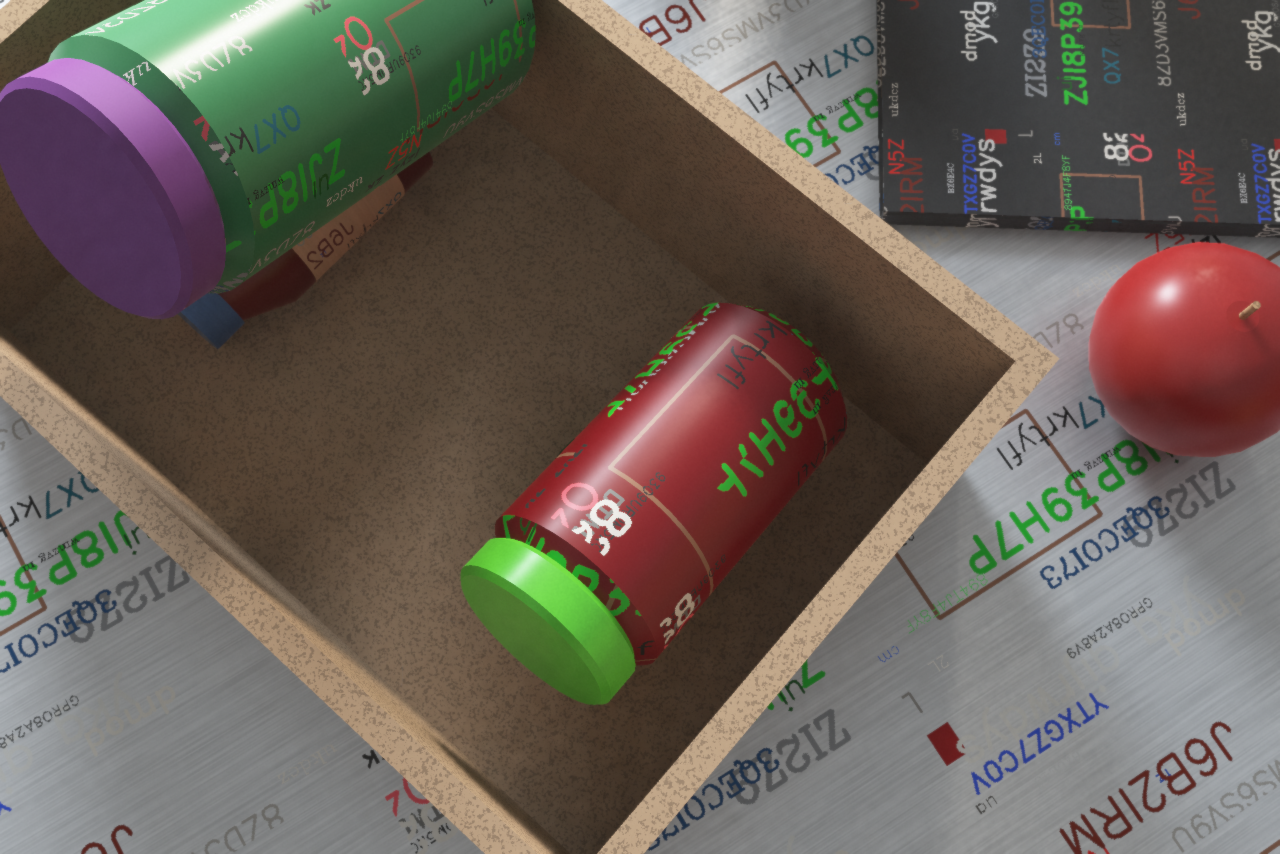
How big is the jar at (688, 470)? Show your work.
Actual size ~ 13.0 cm
Edge pixels: (514, 655), (810, 342)
Size in pixels = sqrt((810 - 514)**2 + (655 - 342)**2) = 431 px
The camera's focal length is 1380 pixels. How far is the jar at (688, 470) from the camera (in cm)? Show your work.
Depth = focal length * actual size / size in pixels = 1380 * 13.0 / 431 = 41.6 cm
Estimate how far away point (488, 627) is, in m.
0.42
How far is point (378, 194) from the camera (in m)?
0.49
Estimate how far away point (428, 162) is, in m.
0.50
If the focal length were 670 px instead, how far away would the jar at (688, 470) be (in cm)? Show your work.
Depth = focal length * actual size / size in pixels = 670 * 13.0 / 431 = 20.2 cm
